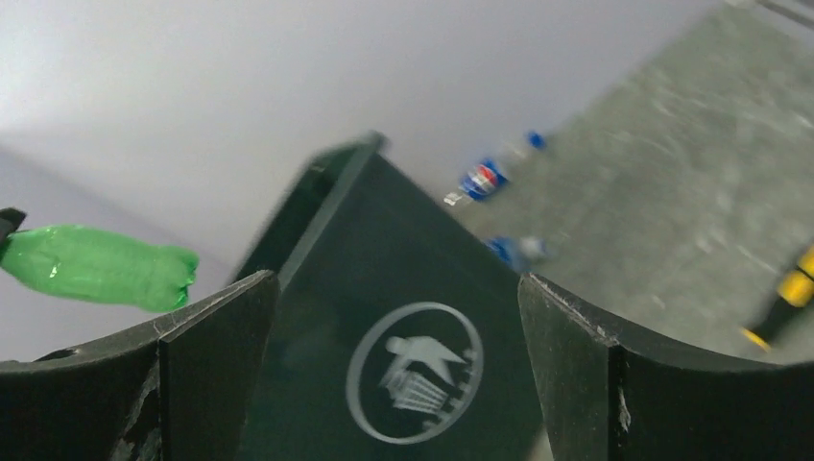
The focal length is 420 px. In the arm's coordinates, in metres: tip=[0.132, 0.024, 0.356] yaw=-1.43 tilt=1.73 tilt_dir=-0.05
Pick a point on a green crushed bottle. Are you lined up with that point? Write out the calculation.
Green crushed bottle: pixel (83, 263)
Going straight down, the gripper lands: below the picture
Offset right in the picture ≈ -0.255 m
Offset up in the picture ≈ 0.139 m
Picture right, in the arm's axes = (cos(yaw), sin(yaw)) = (cos(-1.43), sin(-1.43)) = (0.140, -0.990)
Picture up, in the arm's axes = (-sin(yaw), cos(yaw)) = (0.990, 0.140)
Move = offset right · picture right + offset up · picture up = -0.255 · (0.140, -0.990) + 0.139 · (0.990, 0.140) = (0.102, 0.272) m
Goal = tip + move = (0.132, 0.024) + (0.102, 0.272) = (0.234, 0.296) m
Length of the move = √(0.102² + 0.272²) = 0.290 m
Lined up (within 0.02 m)? 0.290 ≥ 0.02, so no
